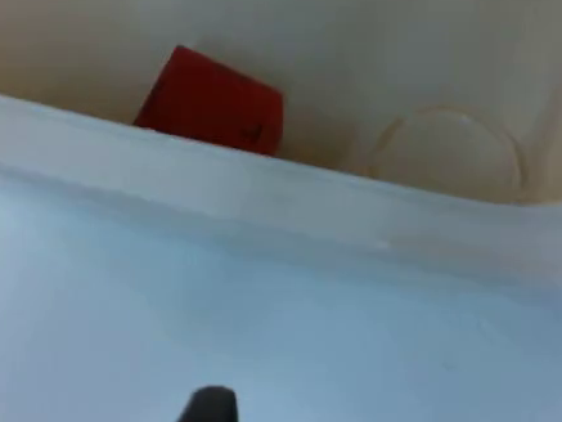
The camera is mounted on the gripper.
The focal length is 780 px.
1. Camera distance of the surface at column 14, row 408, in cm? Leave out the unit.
33.6
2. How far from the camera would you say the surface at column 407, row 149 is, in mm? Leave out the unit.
368
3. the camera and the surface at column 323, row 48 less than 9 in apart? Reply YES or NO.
NO
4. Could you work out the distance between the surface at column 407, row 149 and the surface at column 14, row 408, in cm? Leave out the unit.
21.0
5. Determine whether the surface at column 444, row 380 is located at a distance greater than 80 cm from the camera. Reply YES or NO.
NO
